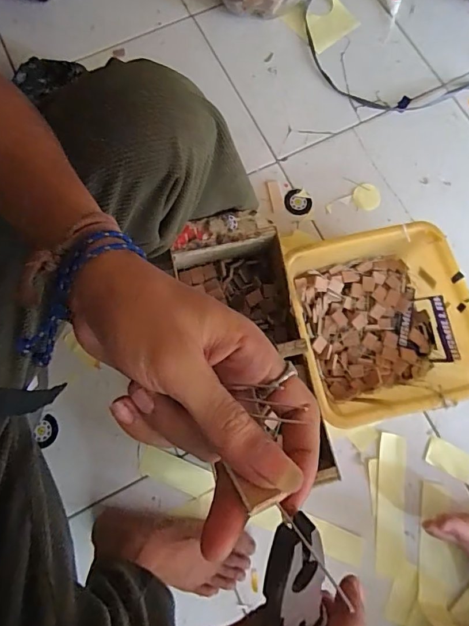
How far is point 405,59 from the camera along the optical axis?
0.851 m

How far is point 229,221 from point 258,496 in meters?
0.483

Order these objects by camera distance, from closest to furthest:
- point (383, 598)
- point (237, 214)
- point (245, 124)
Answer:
point (237, 214) → point (383, 598) → point (245, 124)

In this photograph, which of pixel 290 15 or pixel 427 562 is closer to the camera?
pixel 427 562

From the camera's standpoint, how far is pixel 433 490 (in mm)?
773

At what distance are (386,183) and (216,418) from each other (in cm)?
76.7

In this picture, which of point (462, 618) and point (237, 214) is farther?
point (462, 618)

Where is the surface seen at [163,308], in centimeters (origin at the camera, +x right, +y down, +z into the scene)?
(-3.4, -0.4, 20.7)

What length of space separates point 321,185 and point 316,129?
0.407 feet

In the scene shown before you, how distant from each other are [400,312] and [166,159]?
567mm

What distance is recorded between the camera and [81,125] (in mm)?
310

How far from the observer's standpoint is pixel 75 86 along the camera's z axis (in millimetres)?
308

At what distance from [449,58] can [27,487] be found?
1043 mm

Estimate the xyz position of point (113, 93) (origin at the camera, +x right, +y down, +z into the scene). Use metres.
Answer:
(-0.094, -0.170, 0.308)

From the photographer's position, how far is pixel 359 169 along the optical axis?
2.725ft

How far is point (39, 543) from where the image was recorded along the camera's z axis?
42.5cm

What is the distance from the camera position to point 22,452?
470 millimetres

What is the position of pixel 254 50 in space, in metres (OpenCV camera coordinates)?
(0.042, -0.558, 0.848)

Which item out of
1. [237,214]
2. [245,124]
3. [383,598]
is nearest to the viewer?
[237,214]

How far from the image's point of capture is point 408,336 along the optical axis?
0.762 meters

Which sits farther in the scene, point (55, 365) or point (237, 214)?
point (55, 365)

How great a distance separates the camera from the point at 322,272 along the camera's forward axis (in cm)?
75.7

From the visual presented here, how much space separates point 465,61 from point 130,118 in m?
0.871
